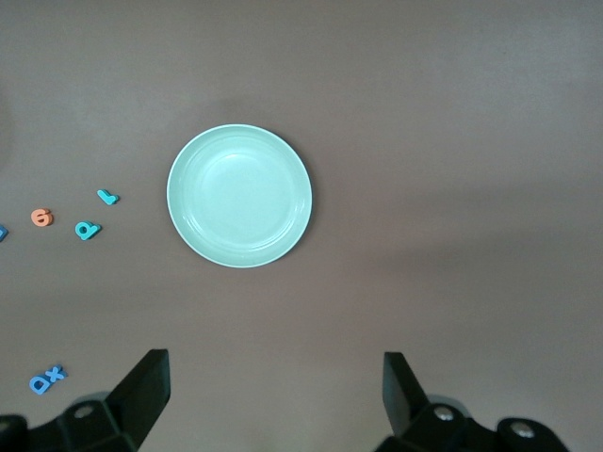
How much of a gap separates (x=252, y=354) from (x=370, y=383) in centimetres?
19.8

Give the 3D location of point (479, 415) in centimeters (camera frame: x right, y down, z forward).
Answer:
(29.3, 31.5, 60.4)

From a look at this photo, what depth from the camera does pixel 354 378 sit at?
1.943ft

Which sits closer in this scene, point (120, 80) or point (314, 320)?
point (120, 80)

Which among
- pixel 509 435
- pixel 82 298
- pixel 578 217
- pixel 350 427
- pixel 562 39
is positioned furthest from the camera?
pixel 350 427

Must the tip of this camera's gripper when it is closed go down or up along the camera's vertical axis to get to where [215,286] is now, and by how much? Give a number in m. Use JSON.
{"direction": "down", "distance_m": 0.031}

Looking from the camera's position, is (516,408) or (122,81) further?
(516,408)

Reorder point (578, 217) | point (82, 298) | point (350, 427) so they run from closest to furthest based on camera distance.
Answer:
point (578, 217)
point (82, 298)
point (350, 427)

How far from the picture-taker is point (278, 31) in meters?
0.471

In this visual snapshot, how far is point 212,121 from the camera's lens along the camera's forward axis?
19.67 inches

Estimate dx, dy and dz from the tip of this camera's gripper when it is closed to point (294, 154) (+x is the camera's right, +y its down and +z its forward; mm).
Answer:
(-2, -156, 320)

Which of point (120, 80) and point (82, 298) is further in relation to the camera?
point (82, 298)

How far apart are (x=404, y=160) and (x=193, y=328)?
0.410m

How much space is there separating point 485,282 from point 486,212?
0.110 metres

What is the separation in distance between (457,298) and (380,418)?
244 millimetres

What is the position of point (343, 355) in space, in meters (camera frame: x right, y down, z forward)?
(0.063, 0.205, 0.582)

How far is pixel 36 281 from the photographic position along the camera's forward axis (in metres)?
0.561

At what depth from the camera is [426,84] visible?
19.01 inches

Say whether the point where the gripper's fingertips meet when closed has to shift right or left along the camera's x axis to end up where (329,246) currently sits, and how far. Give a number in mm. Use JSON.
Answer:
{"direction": "right", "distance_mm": 48}

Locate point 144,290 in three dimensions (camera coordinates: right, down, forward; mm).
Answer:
(-246, 98, 562)

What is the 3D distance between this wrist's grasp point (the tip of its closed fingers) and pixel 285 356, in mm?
446

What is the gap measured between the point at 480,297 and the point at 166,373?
0.521 meters

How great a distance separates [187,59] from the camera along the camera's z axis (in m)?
0.481

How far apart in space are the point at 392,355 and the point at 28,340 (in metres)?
0.670

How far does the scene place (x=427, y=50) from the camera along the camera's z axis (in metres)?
0.473

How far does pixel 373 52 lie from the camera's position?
47.5 centimetres

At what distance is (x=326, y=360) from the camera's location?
58.5 centimetres
